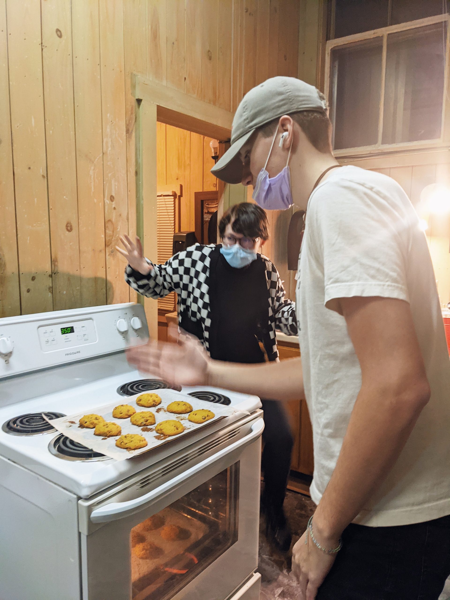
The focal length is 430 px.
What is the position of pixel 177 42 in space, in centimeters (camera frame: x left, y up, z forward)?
(22, 119, 197)

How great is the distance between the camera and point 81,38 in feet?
5.18

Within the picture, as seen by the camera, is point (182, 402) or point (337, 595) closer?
point (337, 595)

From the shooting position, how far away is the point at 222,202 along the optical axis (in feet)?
8.51

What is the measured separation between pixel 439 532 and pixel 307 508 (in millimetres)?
1947

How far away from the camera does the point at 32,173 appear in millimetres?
1464

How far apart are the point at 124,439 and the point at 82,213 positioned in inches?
39.0

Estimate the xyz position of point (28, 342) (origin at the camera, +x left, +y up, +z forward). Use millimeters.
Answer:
(605, -130, 1319)

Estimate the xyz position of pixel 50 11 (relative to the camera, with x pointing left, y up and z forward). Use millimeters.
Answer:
(599, 990, 1466)

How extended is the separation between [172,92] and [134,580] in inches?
73.7

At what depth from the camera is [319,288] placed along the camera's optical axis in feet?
2.07

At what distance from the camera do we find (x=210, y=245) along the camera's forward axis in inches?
78.4

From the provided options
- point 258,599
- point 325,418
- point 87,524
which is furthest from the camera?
point 258,599

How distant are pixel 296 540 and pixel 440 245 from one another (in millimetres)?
1834

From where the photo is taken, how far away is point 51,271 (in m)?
1.55

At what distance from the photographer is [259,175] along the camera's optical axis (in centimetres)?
83

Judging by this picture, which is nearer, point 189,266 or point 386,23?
point 189,266

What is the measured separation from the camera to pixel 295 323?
203 cm

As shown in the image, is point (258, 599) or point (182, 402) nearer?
point (182, 402)

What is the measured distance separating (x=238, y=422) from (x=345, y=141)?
2.30 m

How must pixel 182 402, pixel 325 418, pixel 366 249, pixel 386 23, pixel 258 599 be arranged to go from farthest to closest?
pixel 386 23
pixel 258 599
pixel 182 402
pixel 325 418
pixel 366 249

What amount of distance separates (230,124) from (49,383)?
1670mm

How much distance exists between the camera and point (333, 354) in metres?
0.63
